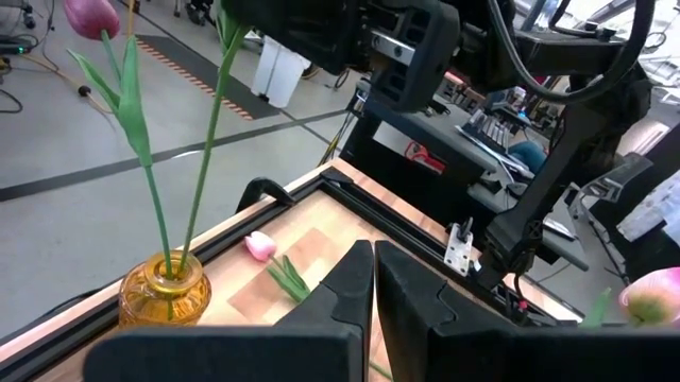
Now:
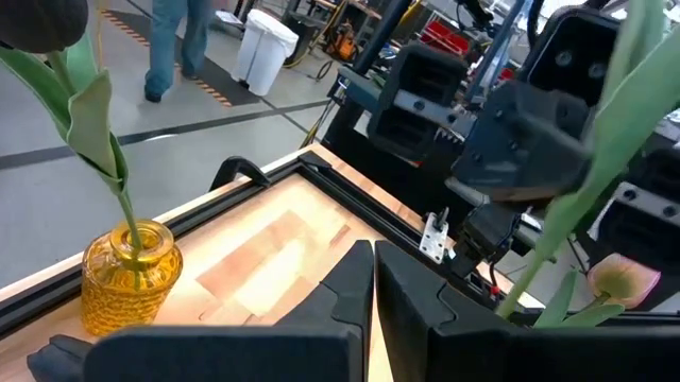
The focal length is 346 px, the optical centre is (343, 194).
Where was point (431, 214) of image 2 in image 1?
[455, 225]
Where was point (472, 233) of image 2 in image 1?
[495, 243]
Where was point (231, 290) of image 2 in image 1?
[260, 310]
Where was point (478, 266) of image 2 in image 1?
[504, 278]
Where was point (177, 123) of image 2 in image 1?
[202, 139]
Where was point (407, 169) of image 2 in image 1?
[430, 177]
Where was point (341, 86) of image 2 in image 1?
[360, 99]
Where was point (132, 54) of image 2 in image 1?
[157, 75]
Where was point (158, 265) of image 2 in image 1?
[189, 294]
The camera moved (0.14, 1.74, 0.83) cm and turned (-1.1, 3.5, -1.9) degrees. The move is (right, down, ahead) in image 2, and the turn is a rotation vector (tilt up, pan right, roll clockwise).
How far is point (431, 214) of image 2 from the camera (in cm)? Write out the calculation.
Match in image 1: (455, 225)
Lens distortion: small
Without the rotation = (455, 225) rotated by (1.1, -3.5, 1.9) degrees = (431, 221)
Parallax in y = 221 - 214 = 7 px, too small to triangulate
Estimated depth: about 79.5 cm
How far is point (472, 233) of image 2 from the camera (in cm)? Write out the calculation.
Match in image 1: (495, 243)
Lens distortion: small
Without the rotation = (495, 243) rotated by (1.1, -3.5, 1.9) degrees = (469, 240)
Parallax in y = 240 - 233 = 7 px, too small to triangulate
Estimated depth: about 63.0 cm
